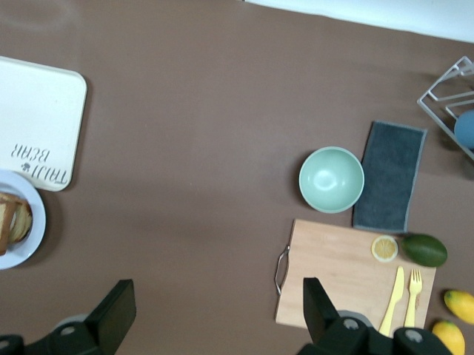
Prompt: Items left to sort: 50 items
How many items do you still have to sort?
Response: 50 items

Prompt: Width across the green bowl at (331, 180), please. No need to be exact.
Response: 5 in

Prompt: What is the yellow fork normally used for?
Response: It is used to pick up and eat food.

Prompt: Depth of the green bowl at (331, 180) from the viewer? No need to be exact.
Response: 24 in

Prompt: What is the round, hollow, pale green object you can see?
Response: A bowl

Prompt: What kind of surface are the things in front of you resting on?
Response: A plain brown tabletop

